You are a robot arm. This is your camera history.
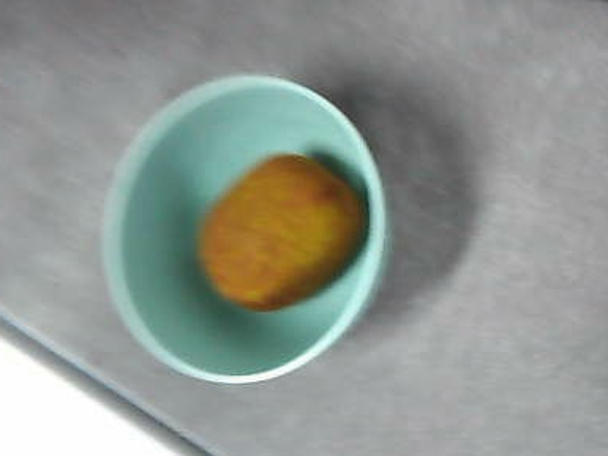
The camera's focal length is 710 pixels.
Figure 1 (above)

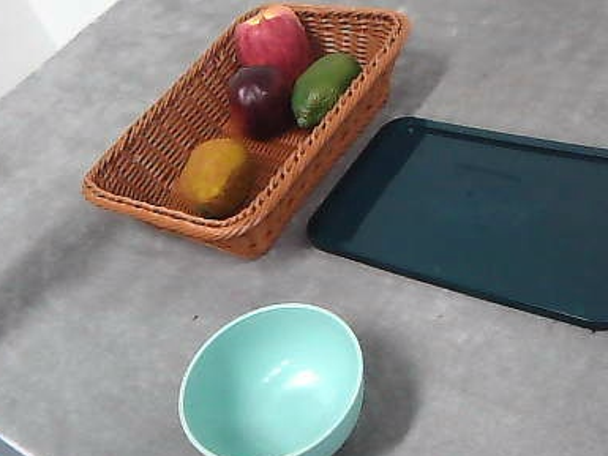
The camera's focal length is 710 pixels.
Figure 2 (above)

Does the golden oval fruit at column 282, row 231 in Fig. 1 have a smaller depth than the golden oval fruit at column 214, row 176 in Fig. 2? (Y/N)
Y.
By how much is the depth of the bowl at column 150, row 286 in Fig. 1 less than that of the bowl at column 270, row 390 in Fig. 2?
18.5 cm.
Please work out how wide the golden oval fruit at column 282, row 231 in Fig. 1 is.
6.9 cm.
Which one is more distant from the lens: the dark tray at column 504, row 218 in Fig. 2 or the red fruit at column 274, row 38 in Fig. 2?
The red fruit.
